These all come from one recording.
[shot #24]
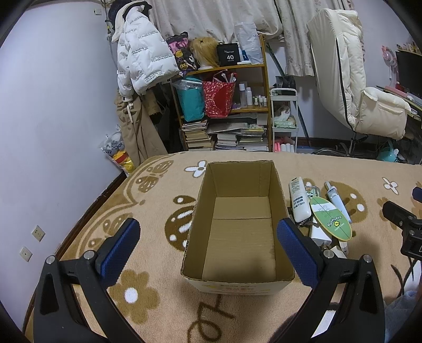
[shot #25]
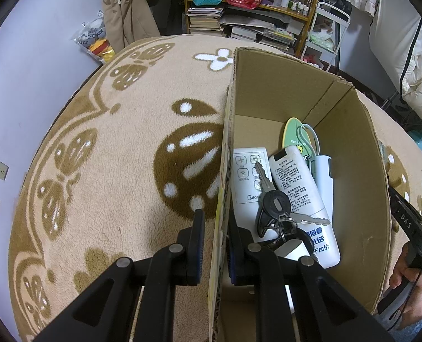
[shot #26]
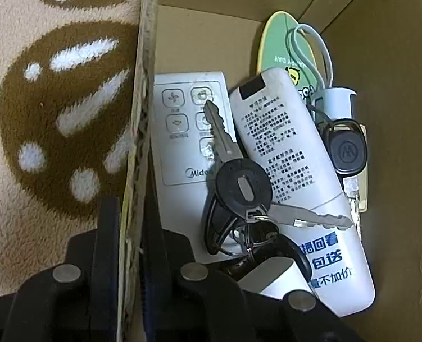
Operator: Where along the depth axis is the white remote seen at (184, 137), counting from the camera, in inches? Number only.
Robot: 7.3
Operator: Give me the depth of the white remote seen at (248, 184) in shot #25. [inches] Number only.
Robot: 7.1
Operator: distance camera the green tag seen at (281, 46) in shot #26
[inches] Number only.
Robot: 8.5
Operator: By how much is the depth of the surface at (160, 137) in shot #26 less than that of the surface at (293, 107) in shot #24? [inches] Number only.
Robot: 39.9
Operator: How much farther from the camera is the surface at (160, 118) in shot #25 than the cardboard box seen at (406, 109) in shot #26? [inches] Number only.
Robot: 2.5
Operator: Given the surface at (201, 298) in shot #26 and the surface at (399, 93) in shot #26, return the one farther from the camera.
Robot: surface at (399, 93) in shot #26
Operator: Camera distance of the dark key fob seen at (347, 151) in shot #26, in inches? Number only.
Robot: 7.2
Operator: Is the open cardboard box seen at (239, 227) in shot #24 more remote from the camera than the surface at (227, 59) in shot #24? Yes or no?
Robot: No.
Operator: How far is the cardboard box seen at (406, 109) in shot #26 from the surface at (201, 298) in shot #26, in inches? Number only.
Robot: 6.0
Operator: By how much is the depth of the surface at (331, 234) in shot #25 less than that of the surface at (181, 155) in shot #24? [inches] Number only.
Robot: 20.9
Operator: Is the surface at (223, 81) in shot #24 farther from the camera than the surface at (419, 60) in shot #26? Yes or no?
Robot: Yes.
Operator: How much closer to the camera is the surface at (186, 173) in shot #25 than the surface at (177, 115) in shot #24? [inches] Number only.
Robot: 41.0
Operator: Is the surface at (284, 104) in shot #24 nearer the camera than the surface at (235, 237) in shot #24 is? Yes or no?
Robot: No.
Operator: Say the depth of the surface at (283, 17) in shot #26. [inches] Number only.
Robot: 8.7
